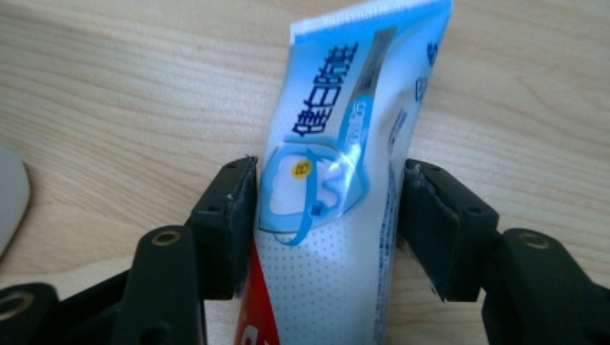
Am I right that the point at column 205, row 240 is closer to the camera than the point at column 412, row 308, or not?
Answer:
Yes
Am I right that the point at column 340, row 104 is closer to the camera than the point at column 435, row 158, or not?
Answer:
Yes
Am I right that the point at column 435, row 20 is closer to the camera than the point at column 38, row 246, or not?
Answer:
Yes
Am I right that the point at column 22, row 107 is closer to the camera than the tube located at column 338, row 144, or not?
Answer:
No
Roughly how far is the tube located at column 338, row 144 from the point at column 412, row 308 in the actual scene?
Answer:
65 mm
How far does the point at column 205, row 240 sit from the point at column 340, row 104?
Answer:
46 mm
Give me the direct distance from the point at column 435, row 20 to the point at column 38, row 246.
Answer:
143 mm
